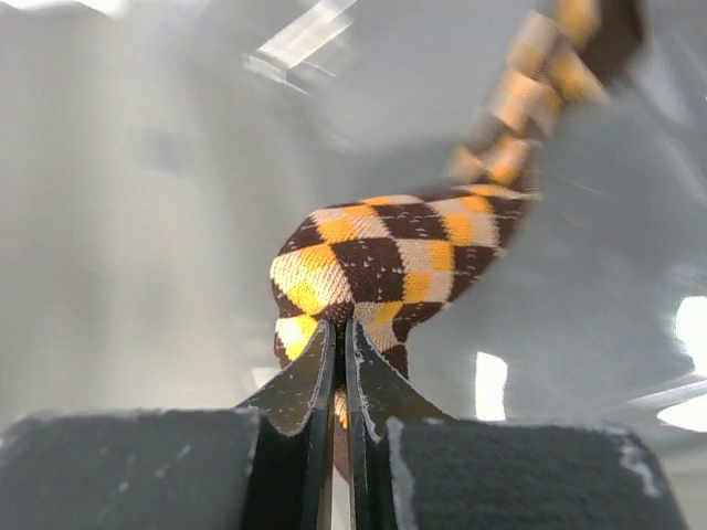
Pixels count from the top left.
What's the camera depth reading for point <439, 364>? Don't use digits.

Twenty-nine centimetres.

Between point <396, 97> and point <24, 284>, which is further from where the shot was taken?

Point <24, 284>.

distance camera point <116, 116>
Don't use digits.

Forty-five centimetres.

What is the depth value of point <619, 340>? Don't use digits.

Twenty-four centimetres.

